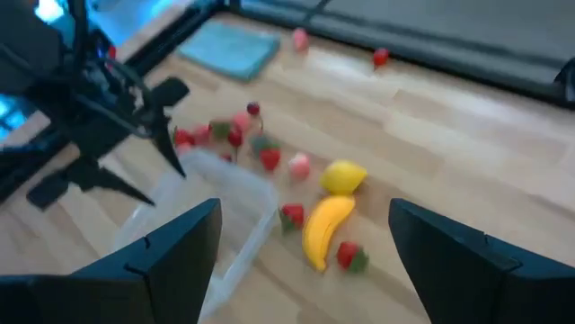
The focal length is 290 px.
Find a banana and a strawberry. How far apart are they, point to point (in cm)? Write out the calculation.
Banana: at (334, 208), depth ≈ 36.5 cm
Strawberry: at (352, 256), depth ≈ 33.0 cm
Gap across the image ≈ 5.2 cm
Depth gap = 36.5 − 33.0 = 3.5 cm
Distance = √(gap across the image² + depth gap²) = √(5.2² + 3.5²) = 6.3 cm
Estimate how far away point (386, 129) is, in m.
0.44
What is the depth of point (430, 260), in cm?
8.4
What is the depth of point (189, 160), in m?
0.48
